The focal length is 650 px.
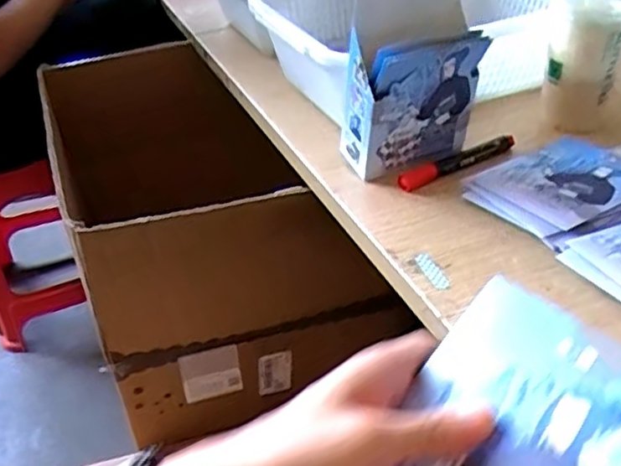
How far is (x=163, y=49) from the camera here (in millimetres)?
1093

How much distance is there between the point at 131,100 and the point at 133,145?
107 mm

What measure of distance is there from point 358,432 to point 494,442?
62 millimetres

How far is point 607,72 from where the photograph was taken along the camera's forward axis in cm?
65.5

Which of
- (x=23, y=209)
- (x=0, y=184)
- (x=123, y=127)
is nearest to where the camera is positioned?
(x=123, y=127)

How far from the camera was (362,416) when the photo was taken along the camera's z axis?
281 mm

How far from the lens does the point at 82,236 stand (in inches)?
26.33

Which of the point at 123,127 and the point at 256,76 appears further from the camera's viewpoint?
the point at 123,127

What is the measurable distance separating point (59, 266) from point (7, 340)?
0.289 metres

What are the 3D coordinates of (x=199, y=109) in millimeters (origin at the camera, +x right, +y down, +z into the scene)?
(-202, -226, 1177)

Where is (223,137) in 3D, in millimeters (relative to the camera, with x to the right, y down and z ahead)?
(-165, -181, 1219)

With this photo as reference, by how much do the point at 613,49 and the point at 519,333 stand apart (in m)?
0.446

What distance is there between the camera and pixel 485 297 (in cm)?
32.4

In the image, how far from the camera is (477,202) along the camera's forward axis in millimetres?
597

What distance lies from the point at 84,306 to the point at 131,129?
1.804 ft

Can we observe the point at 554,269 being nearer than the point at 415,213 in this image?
Yes

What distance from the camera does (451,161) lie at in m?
0.650

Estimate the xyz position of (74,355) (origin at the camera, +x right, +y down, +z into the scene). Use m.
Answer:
(-0.594, 0.309, 1.607)

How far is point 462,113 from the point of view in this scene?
637 millimetres

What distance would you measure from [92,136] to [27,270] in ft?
2.799

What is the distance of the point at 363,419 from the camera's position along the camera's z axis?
11.03 inches

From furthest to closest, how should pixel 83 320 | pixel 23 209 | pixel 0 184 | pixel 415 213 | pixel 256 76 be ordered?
1. pixel 23 209
2. pixel 83 320
3. pixel 0 184
4. pixel 256 76
5. pixel 415 213
